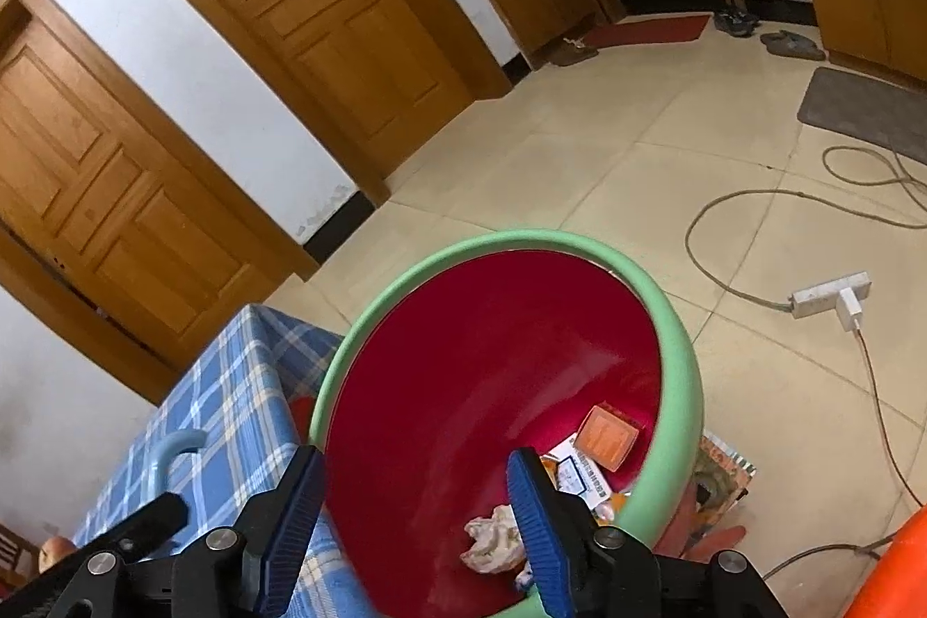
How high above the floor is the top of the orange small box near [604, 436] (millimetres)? 357
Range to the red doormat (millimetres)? 1403
